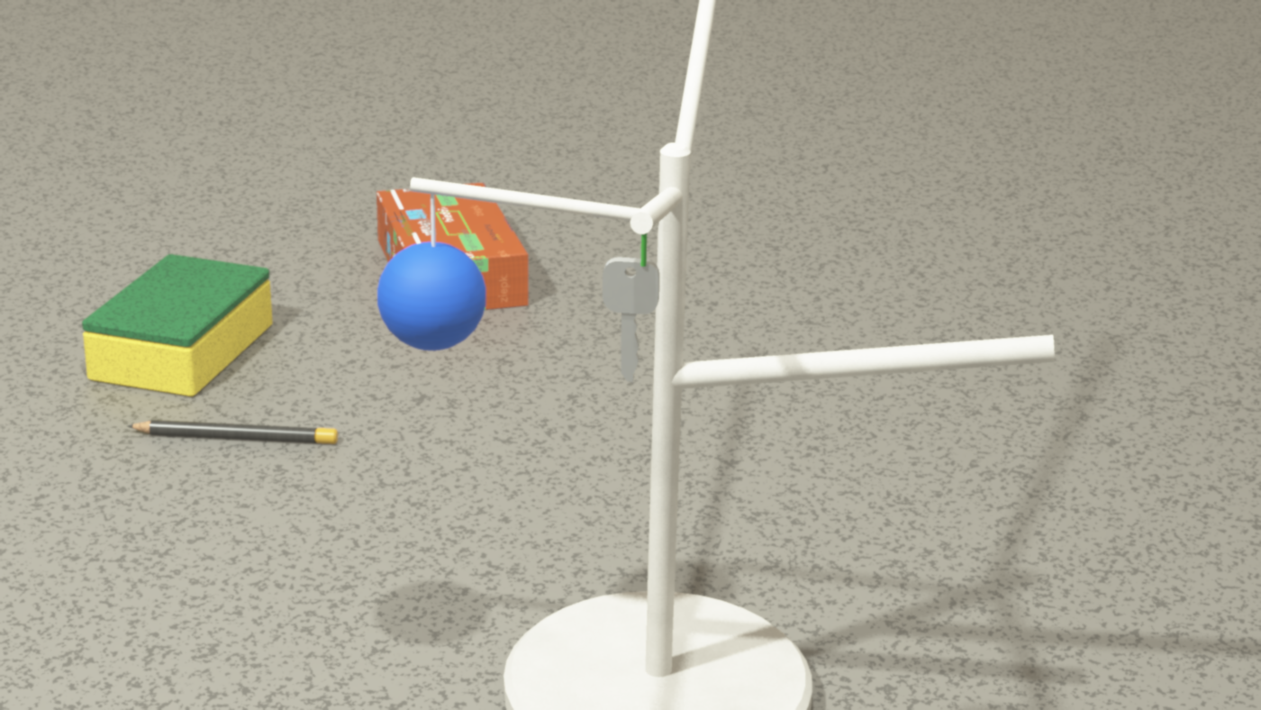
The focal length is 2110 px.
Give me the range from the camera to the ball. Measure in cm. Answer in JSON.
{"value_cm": 80.6}
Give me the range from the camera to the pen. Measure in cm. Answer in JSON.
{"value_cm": 108.9}
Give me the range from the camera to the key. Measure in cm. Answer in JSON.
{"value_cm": 72.2}
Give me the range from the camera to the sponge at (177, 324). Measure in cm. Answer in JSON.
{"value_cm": 113.3}
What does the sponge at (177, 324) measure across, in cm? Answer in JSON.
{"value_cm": 9.4}
